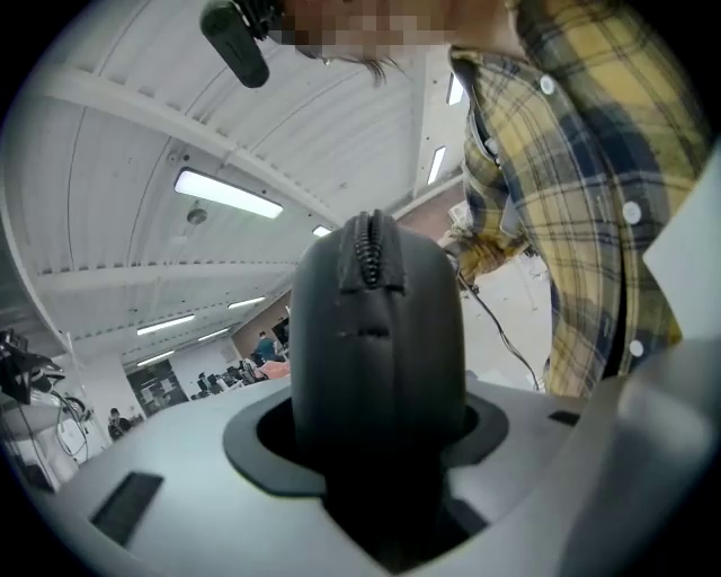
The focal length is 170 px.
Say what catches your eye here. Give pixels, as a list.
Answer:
- glasses case [379,349]
- zip [370,251]

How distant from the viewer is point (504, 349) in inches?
52.55
